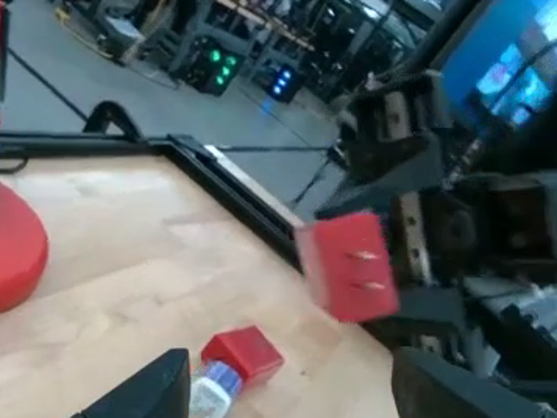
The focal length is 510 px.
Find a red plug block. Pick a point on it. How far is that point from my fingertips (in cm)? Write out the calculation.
Where the fingertips would meet: pixel (289, 364), depth: about 11.0 cm
Red plug block: pixel (340, 242), depth: about 22.2 cm
Ahead = object depth - fingertip depth = 22.2 - 11.0 = 11.2 cm
Right of the fingertips: about 3.3 cm
Down from the fingertips: about -3.4 cm
Total distance = sqrt(ahead^2 + right^2 + down^2) = sqrt(11.2^2 + 3.3^2 + (-3.4)^2) = 12.2 cm
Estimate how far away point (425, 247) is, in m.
0.30
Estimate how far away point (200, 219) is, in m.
0.60
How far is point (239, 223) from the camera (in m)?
0.67
